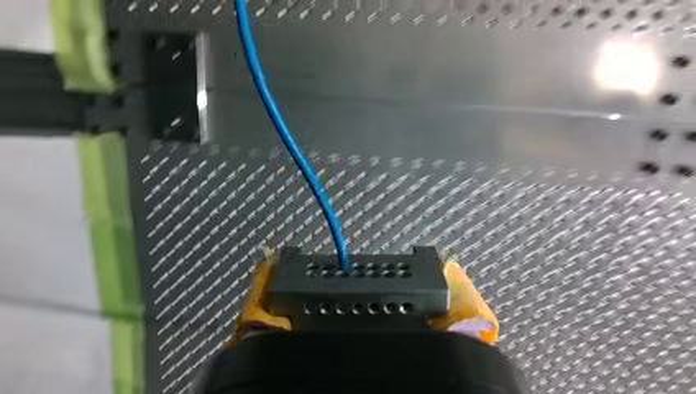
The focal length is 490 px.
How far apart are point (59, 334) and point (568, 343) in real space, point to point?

58.0 centimeters

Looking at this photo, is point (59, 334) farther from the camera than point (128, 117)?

yes

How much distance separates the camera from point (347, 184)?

48.4 centimeters

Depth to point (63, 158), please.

51.4 centimeters

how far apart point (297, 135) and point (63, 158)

25.1 centimeters

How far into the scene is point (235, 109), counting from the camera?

47.3 centimeters

